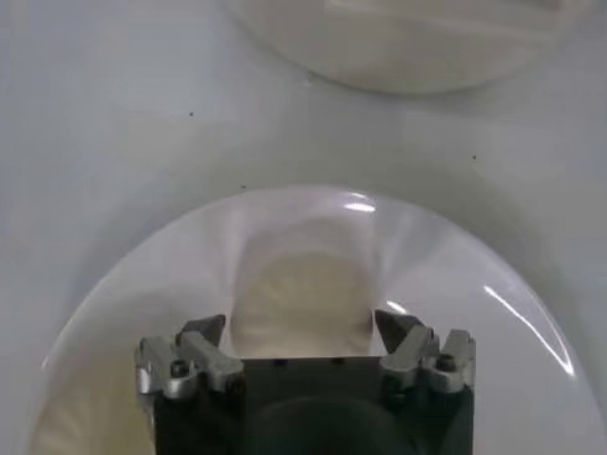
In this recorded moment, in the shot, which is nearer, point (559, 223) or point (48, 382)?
point (48, 382)

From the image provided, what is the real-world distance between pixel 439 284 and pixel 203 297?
0.460ft

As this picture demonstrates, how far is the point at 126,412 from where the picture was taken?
0.205 m

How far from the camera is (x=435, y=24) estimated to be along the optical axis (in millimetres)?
282

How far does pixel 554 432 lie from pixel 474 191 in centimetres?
14.9

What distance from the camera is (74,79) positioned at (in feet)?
0.878

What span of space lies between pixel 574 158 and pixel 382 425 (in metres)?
0.242

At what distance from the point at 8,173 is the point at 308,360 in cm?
23.0

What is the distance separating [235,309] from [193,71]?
0.161 meters

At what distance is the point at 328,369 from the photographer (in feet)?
0.535

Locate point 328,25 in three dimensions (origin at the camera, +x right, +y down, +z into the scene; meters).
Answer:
(0.017, -0.137, 0.279)

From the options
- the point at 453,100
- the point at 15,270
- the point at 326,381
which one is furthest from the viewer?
the point at 453,100

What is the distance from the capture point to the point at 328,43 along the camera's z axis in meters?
0.277

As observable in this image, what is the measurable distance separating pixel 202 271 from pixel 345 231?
87mm

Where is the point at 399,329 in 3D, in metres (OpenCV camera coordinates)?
(0.047, 0.050, 0.201)

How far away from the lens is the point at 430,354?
17.3 cm

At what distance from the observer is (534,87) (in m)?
0.285

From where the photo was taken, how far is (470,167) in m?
0.273

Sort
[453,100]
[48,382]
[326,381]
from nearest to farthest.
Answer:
[326,381] → [48,382] → [453,100]

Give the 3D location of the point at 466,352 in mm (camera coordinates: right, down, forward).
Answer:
(68, 52, 170)

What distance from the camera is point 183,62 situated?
0.274 m

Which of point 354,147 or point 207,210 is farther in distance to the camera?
point 354,147
